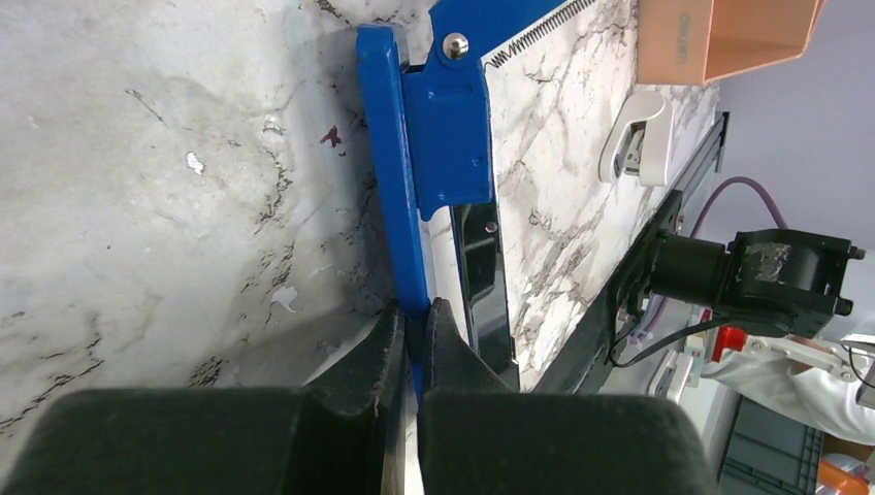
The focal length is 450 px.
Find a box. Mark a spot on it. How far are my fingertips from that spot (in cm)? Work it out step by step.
Where the fingertips would meet: at (419, 309), depth ≈ 14.9 cm
Box: at (697, 52), depth ≈ 28.1 cm
Ahead = object depth - fingertip depth = 28.1 - 14.9 = 13.2 cm
Right of the fingertips ≈ 16.9 cm
Down from the fingertips ≈ -14.6 cm
Total distance = √(ahead² + right² + down²) = √(13.2² + 16.9² + (-14.6)²) = 25.9 cm
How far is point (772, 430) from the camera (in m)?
2.209
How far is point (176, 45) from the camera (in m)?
0.090
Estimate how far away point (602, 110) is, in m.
0.276
